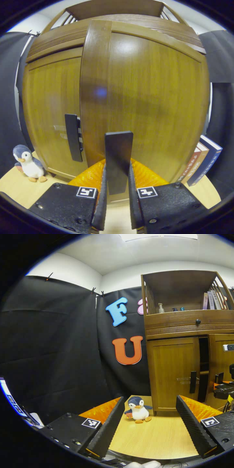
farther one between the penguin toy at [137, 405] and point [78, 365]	Point [78, 365]
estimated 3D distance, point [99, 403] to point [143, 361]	65.4 centimeters
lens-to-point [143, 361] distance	94.4 centimeters
